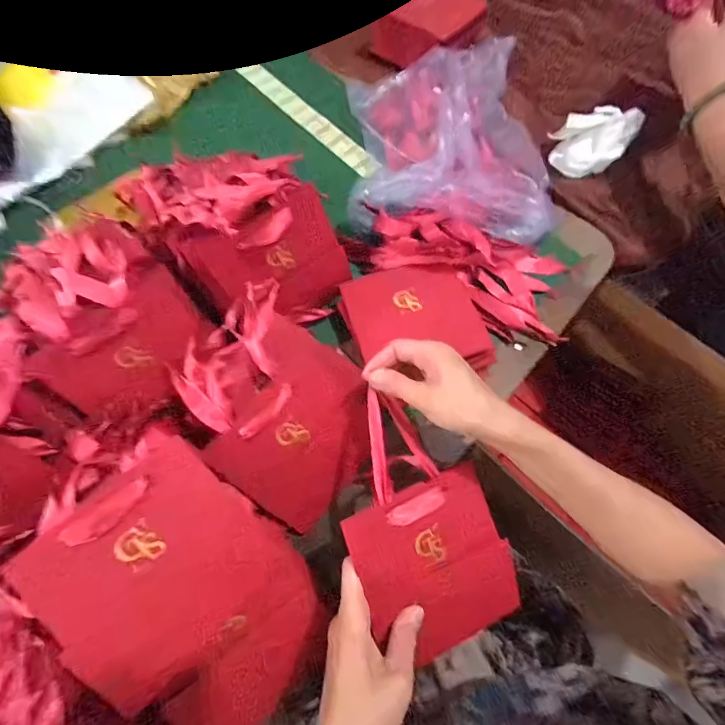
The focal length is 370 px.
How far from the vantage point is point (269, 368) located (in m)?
0.368

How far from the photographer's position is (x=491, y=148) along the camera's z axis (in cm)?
52.9

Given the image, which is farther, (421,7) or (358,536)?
(421,7)

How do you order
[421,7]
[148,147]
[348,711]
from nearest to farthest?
1. [348,711]
2. [148,147]
3. [421,7]

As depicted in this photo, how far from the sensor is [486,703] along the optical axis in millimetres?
333

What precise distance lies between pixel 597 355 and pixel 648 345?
100 millimetres

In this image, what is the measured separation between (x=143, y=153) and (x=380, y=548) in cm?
66.1

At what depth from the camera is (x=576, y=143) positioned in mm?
542

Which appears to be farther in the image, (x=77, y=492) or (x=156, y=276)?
(x=156, y=276)

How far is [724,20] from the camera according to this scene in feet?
1.523

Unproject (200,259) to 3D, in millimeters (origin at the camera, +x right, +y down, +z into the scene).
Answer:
(-168, -106, 384)

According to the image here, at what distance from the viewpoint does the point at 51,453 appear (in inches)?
13.41

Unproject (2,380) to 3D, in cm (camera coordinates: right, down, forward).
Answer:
(-32.5, 1.6, 33.4)

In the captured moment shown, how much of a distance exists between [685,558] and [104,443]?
0.505 meters

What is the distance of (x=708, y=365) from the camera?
0.563 m

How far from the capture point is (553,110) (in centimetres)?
62.2

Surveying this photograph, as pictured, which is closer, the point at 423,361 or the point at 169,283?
the point at 423,361

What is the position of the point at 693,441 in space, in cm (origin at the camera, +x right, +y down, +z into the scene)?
(58.7, 14.0, 65.8)

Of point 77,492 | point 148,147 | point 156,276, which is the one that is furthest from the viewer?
point 148,147

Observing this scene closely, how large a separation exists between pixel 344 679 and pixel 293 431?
19.8cm

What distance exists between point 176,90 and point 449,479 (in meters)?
0.716

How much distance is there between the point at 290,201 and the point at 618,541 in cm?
44.8

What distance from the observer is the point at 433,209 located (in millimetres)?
474
